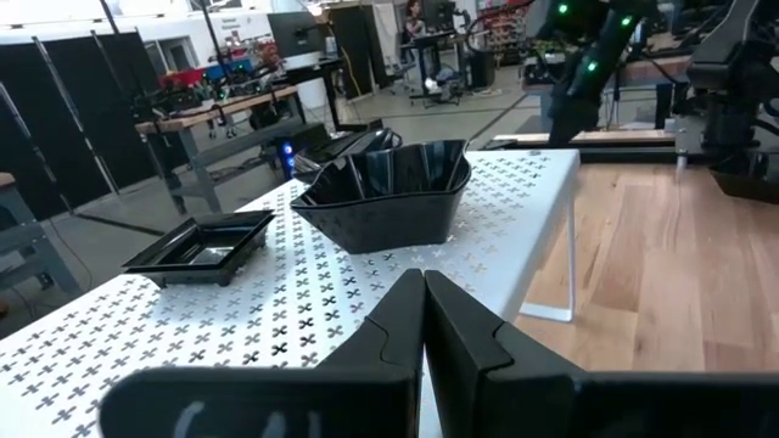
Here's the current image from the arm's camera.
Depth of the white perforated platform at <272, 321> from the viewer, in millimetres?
Somewhere near 179 mm.

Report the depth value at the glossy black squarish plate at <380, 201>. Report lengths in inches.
7.5 in or so.

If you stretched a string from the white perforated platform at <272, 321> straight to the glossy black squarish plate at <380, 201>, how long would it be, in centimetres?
The distance is about 7.5 cm.

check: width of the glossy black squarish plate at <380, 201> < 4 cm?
no

